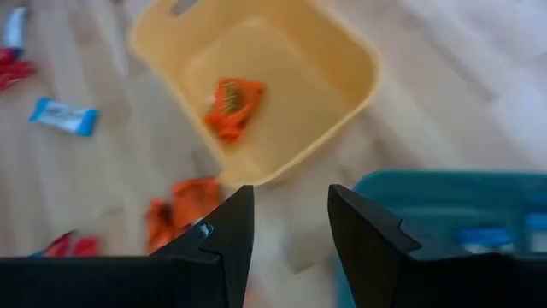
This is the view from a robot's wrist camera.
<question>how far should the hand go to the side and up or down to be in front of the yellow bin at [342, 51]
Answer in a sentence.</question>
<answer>The gripper is lined up with the yellow bin at [342, 51] once it moves 2 in right and 2 in up.</answer>
